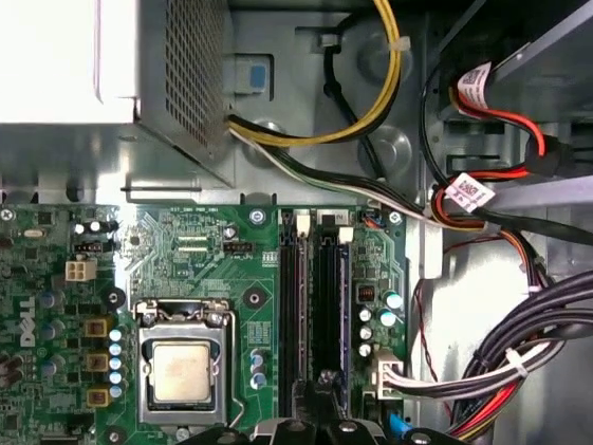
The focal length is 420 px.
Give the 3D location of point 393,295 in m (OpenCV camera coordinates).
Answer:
(0.050, 0.038, 0.217)

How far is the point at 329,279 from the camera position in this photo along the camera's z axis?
8.40 inches

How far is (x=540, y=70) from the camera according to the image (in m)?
0.15

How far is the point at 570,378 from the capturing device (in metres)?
0.24

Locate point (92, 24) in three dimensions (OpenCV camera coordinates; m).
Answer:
(-0.039, -0.038, 0.080)

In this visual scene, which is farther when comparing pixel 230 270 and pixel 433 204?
pixel 230 270

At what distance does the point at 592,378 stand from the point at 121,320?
0.27 m

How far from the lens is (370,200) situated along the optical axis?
0.22 meters

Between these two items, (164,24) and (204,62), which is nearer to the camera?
(164,24)

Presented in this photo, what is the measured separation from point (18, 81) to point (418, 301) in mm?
206

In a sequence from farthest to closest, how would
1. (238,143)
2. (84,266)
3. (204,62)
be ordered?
1. (238,143)
2. (84,266)
3. (204,62)

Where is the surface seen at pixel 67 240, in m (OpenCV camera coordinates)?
(-0.123, 0.010, 0.220)

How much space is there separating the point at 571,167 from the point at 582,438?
191 mm

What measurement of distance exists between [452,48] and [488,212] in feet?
0.32

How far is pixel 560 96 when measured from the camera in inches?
7.31

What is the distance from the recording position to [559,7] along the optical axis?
13.1 cm

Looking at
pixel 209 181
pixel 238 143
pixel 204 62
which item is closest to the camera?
pixel 204 62

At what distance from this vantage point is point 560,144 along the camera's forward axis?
15.4cm

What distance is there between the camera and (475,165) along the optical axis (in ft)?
0.75

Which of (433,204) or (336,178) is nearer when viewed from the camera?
(433,204)

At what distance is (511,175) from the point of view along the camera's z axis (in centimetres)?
16.4

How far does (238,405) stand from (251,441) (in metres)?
0.13

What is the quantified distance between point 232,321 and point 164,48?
0.502ft
